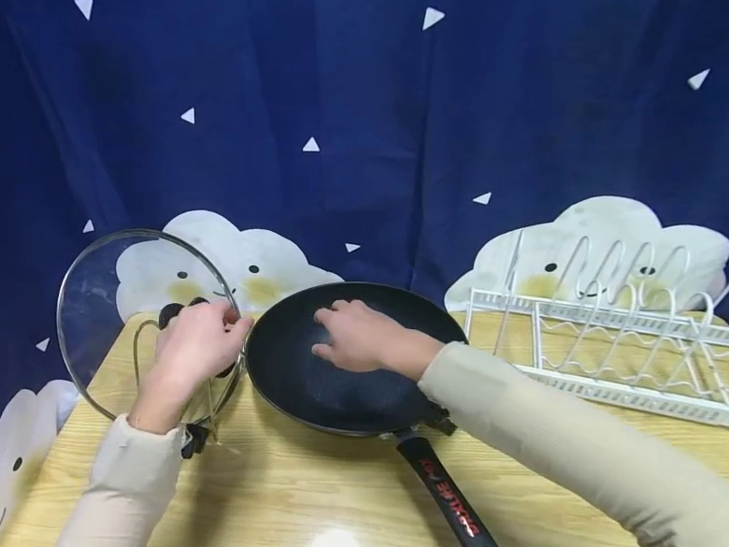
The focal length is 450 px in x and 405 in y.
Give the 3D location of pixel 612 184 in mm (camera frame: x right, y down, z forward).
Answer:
(328, -132, 689)

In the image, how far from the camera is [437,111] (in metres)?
0.60

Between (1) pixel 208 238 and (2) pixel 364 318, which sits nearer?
(2) pixel 364 318

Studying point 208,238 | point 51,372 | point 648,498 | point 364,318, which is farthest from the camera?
point 208,238

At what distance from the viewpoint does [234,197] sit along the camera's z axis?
0.68 m

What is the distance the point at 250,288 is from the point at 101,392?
0.32 metres

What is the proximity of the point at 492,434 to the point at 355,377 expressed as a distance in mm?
302

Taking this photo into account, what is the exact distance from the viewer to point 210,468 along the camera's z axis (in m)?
0.54

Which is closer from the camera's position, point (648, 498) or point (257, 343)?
point (648, 498)

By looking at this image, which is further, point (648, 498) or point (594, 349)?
point (594, 349)

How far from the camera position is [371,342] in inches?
16.75

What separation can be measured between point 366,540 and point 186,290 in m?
0.54

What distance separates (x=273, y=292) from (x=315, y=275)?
8.8 cm

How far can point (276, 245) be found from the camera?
2.432ft

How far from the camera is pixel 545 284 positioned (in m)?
0.80

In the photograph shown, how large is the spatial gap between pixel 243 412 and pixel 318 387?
117 millimetres

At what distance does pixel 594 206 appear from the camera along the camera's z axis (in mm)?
715

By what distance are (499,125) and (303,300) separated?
15.36 inches

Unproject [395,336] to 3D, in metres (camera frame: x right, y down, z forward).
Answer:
(0.027, 0.065, 0.424)

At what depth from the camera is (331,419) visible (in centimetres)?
62.9

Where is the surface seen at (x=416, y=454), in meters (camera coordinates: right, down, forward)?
(0.053, 0.212, 0.483)

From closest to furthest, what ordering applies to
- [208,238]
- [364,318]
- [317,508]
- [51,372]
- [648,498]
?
[648,498] < [364,318] < [317,508] < [51,372] < [208,238]

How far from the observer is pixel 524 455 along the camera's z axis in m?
0.36
